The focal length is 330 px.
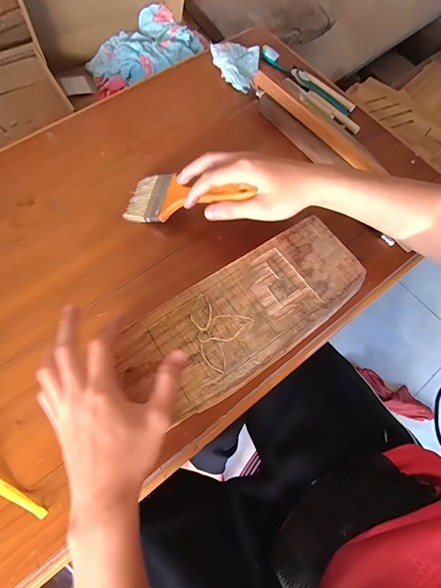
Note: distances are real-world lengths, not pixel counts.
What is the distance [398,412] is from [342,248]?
0.838 meters

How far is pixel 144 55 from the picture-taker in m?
0.672

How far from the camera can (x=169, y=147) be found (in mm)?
515

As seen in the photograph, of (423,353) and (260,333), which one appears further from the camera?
(423,353)

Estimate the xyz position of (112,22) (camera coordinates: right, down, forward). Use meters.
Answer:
(-0.235, -0.591, 0.722)

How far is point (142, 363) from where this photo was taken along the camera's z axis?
13.67 inches

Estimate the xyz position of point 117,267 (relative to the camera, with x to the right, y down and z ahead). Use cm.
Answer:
(-13.4, -3.4, 43.0)

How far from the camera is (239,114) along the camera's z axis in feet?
1.780

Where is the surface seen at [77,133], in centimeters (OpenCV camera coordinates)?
(-21.6, -24.2, 50.0)

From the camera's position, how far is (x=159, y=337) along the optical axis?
35.8 centimetres

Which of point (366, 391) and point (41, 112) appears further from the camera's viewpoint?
point (41, 112)

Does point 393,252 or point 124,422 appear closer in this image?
point 124,422

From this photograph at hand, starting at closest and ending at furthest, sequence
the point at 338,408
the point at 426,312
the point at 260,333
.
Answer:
1. the point at 260,333
2. the point at 338,408
3. the point at 426,312

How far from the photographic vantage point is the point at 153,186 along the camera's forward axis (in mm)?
451

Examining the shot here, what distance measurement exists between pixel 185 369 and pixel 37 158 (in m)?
0.388

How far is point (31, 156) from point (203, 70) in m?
0.315

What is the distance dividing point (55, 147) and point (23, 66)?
1.327ft

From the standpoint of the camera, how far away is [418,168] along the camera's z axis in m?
0.503

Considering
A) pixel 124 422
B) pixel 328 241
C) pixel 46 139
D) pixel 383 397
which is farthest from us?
pixel 383 397

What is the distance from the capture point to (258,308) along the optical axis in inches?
14.70

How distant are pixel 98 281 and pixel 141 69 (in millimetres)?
517

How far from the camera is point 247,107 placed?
54.3 centimetres

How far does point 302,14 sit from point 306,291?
83.7cm
